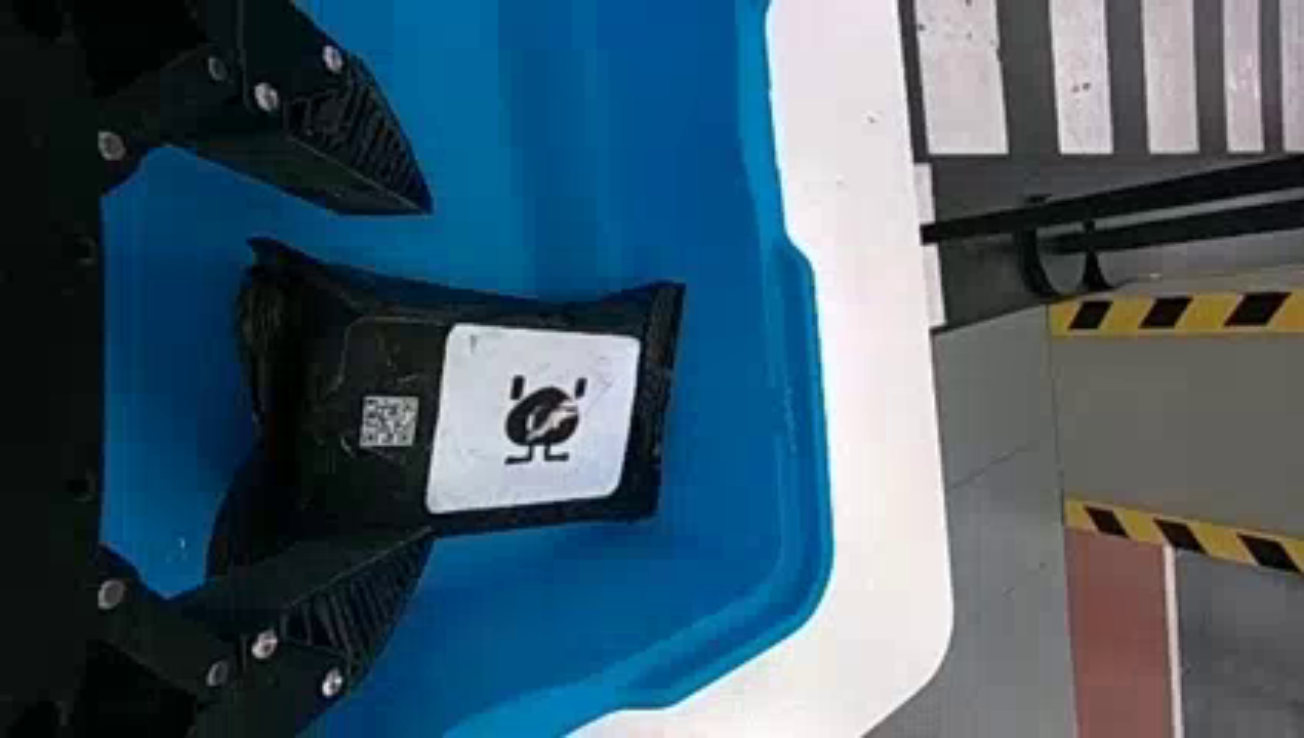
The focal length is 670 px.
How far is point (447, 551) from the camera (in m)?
0.223
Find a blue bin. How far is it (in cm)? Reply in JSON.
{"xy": [582, 106], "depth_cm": 24.2}
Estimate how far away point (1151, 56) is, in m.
2.480
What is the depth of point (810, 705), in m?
0.327
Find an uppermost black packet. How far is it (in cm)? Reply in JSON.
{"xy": [459, 407], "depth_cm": 18.2}
